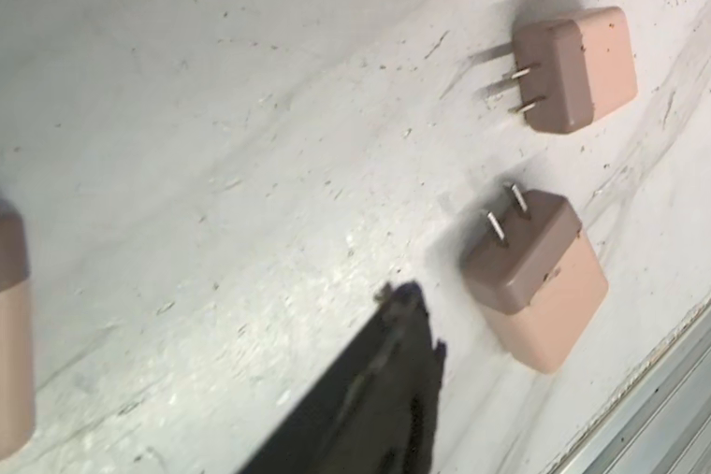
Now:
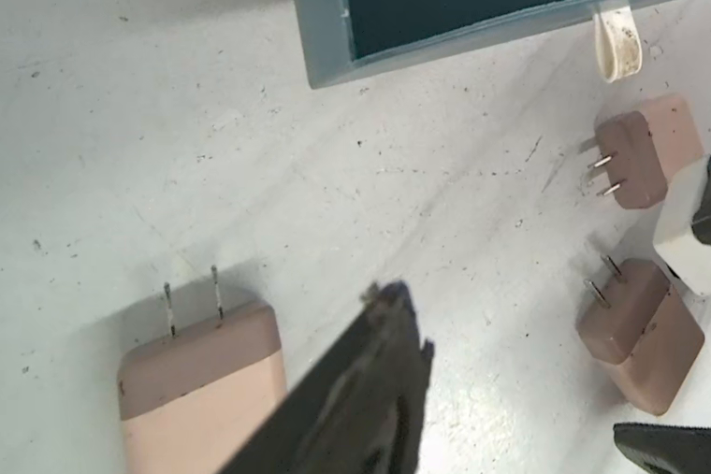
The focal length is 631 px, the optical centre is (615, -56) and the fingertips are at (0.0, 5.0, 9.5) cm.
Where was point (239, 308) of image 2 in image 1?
out of view
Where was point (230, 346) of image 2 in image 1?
out of view
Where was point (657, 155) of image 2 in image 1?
[586, 75]
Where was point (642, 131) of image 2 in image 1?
[572, 44]
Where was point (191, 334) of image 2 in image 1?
out of view
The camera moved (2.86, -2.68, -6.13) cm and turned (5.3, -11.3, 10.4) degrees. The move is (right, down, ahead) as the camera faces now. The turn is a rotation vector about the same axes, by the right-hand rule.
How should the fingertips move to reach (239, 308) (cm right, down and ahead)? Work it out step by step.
Match in image 1: out of view, so can't triangulate
Estimated depth ~ 21.6 cm
Right of the camera ~ -13.0 cm
Down from the camera ~ 11.7 cm
Offset = (right, down, depth) - fingertips = (-13.0, 11.7, 21.6) - (0.0, 5.0, 9.5) = (-13.0, 6.7, 12.1) cm
Between the fingers? no
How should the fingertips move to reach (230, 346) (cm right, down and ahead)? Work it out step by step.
Match in image 1: out of view, so can't triangulate
Estimated depth ~ 20.1 cm
Right of the camera ~ -12.4 cm
Down from the camera ~ 12.0 cm
Offset = (right, down, depth) - fingertips = (-12.4, 12.0, 20.1) - (0.0, 5.0, 9.5) = (-12.4, 7.0, 10.6) cm
Between the fingers? no
